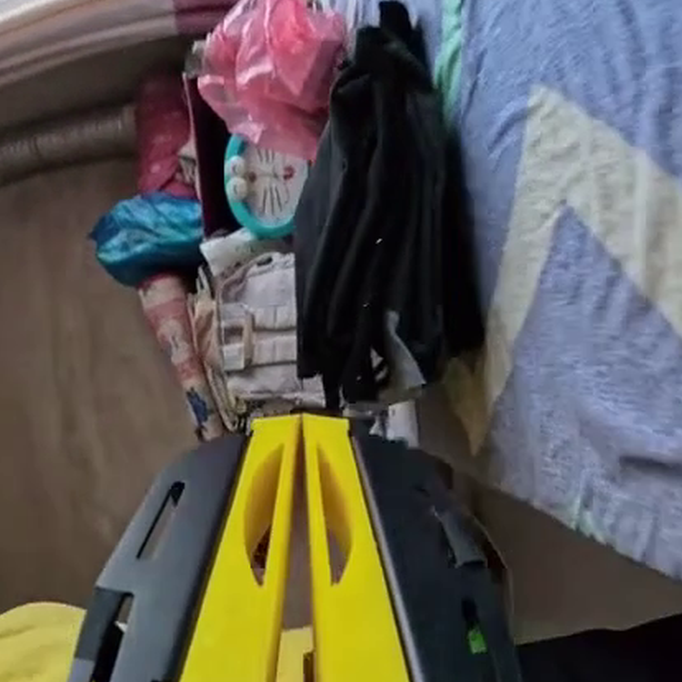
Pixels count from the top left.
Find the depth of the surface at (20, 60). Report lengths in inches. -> 61.0 inches
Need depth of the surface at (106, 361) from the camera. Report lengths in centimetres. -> 222.8 centimetres
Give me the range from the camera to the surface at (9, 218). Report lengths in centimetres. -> 227.8 centimetres
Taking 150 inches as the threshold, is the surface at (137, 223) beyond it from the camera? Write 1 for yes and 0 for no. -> 0
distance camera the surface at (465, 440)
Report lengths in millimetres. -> 339 millimetres
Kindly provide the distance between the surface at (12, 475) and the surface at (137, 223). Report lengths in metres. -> 1.592 metres
